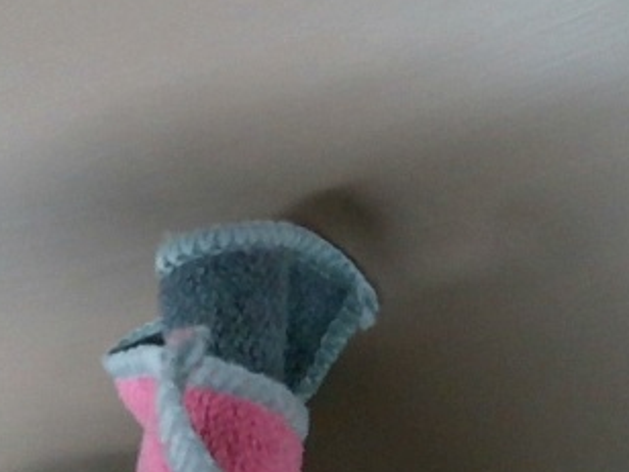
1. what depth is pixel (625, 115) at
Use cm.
roughly 14.3 cm
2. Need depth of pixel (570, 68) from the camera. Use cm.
roughly 14.4 cm
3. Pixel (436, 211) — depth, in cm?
roughly 15.3 cm
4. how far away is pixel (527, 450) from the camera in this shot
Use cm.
roughly 15.8 cm
